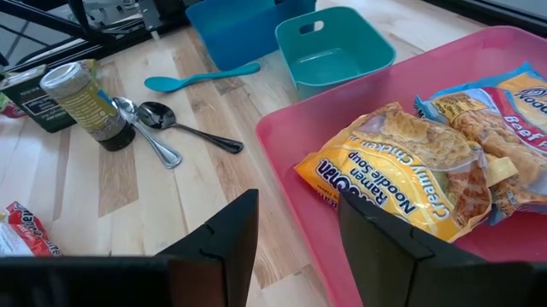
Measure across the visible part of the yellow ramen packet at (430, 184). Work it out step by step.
Real size ≈ 12.9 cm
Opposite edges: (331, 138), (488, 211)
Size in the image = √((488 - 331)² + (211 - 138)²) = 173 px
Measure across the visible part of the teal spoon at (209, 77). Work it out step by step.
Real size ≈ 17.1 cm
Opposite edges: (146, 86), (258, 71)
Size in the image = √((258 - 146)² + (86 - 71)²) = 113 px
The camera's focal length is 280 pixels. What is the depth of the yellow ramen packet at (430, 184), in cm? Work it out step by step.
Distance from the camera = focal length · real size / size in the image = 280 · 12.9 / 173 = 20.9 cm
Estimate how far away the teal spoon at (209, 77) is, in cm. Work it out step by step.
Distance from the camera = focal length · real size / size in the image = 280 · 17.1 / 113 = 42.4 cm
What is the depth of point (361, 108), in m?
0.27
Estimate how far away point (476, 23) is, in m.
0.38
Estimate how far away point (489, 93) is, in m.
0.23
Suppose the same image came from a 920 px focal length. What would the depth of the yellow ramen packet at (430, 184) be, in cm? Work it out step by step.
Distance from the camera = focal length · real size / size in the image = 920 · 12.9 / 173 = 68.6 cm
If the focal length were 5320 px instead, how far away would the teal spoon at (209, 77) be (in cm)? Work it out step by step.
Distance from the camera = focal length · real size / size in the image = 5320 · 17.1 / 113 = 805.1 cm
